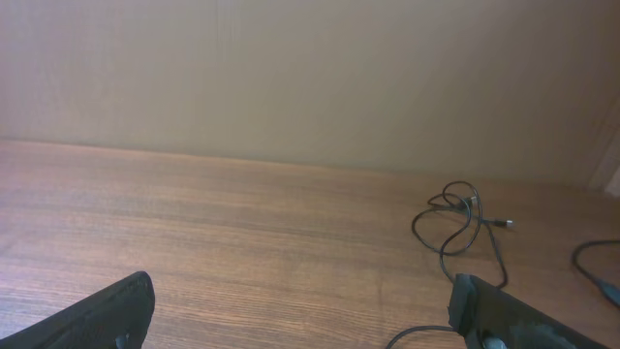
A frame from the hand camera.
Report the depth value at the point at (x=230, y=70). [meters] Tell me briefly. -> The point at (x=230, y=70) is at a depth of 0.581m.
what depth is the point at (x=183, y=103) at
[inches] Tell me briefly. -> Measured from the camera, the point at (x=183, y=103) is 24.3in away.
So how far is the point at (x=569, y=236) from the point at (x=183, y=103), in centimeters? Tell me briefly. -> The point at (x=569, y=236) and the point at (x=183, y=103) sit about 68.6cm from each other.
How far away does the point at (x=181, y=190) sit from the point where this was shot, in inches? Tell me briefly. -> The point at (x=181, y=190) has a depth from the camera of 20.2in.
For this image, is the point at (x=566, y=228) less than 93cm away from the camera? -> yes
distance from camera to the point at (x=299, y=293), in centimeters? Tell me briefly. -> The depth of the point at (x=299, y=293) is 33.3cm.
